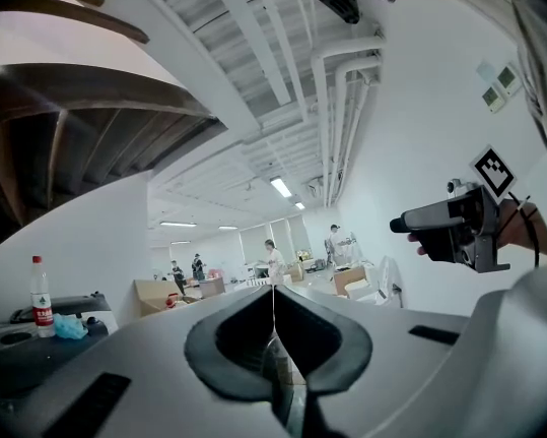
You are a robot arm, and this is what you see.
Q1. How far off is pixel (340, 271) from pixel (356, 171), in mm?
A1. 2033 millimetres

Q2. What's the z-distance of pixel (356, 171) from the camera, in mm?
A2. 2420 millimetres

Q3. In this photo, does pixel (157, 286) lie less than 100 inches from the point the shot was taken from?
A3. yes

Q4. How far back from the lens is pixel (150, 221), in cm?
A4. 342.2 centimetres

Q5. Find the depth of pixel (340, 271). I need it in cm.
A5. 299.7 centimetres

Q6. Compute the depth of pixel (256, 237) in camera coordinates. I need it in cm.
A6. 533.1 centimetres

